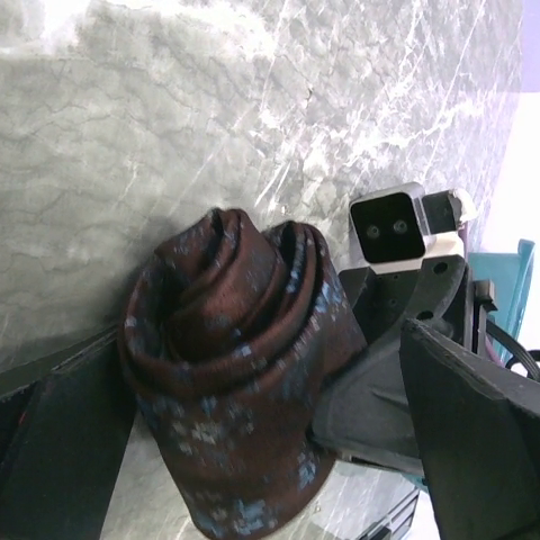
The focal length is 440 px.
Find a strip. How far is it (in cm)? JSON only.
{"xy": [239, 325], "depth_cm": 12.0}
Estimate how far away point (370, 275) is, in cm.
24.1
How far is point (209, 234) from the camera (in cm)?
12.8
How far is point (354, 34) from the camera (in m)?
0.232
